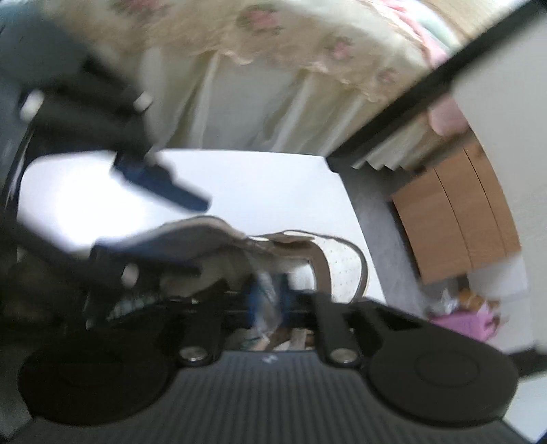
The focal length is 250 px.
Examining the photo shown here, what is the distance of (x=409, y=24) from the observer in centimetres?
39.3

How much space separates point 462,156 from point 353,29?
2.023 feet

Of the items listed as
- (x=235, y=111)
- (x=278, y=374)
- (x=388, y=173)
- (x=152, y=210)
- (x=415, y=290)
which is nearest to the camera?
(x=278, y=374)

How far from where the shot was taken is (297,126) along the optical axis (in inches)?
19.04

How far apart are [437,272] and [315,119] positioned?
74.0 cm

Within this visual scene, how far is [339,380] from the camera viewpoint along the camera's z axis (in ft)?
0.14

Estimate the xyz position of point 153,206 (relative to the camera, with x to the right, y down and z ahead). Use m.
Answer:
(-0.092, -0.011, 0.190)

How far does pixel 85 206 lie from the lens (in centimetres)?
16.4

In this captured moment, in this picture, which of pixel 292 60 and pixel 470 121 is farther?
pixel 292 60

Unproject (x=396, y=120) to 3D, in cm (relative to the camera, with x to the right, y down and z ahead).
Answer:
(14.3, -11.2, 24.4)

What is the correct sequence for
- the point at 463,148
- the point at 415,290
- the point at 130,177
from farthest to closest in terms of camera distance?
1. the point at 415,290
2. the point at 463,148
3. the point at 130,177

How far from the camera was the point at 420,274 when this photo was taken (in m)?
0.92

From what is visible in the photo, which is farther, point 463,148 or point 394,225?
point 394,225

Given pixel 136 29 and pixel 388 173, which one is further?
pixel 388 173

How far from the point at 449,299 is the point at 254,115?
939mm

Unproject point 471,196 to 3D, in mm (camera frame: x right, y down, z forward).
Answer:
(675, -78, 648)

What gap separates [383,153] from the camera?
0.74 metres

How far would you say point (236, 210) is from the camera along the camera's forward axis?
0.745 feet

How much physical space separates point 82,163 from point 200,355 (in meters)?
0.20

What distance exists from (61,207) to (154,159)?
13.1cm

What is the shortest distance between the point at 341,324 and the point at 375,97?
0.54 m

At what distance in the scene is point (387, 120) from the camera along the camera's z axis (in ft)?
0.81

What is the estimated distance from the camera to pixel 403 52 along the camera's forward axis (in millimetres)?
380
